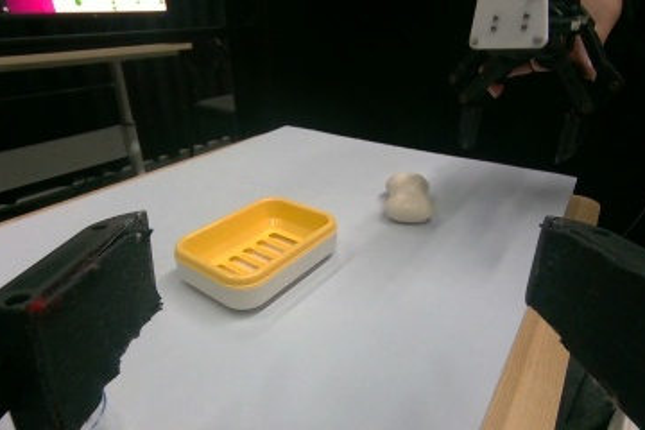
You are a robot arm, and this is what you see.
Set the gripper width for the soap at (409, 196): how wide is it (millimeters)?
About 47 millimeters, judging by the image.
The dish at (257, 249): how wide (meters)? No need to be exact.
About 0.14 meters across.
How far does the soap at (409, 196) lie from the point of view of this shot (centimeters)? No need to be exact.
Depth: 42 centimeters.
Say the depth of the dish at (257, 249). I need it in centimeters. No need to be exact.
36 centimeters from the camera.
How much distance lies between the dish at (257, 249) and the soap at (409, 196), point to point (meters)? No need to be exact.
Around 0.17 meters, point to point.
